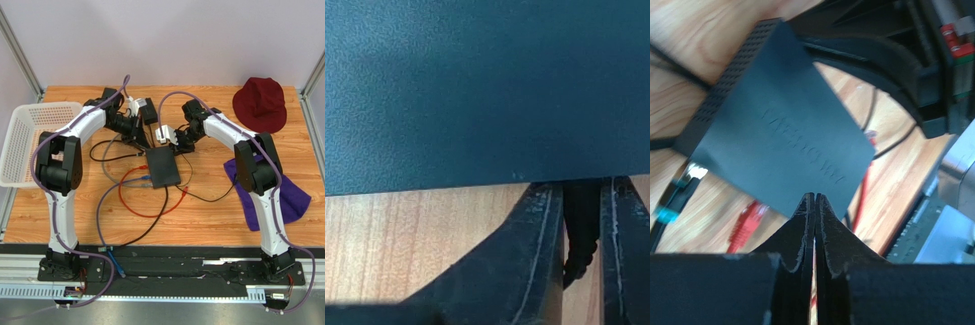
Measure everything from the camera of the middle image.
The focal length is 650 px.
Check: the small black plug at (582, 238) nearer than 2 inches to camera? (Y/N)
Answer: N
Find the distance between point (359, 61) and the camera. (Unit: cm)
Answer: 11.5 centimeters
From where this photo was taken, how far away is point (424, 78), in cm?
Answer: 11.6 centimeters
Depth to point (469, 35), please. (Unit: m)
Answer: 0.114 meters
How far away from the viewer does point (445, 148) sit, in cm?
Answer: 12.0 centimeters
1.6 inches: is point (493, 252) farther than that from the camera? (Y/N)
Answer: Y
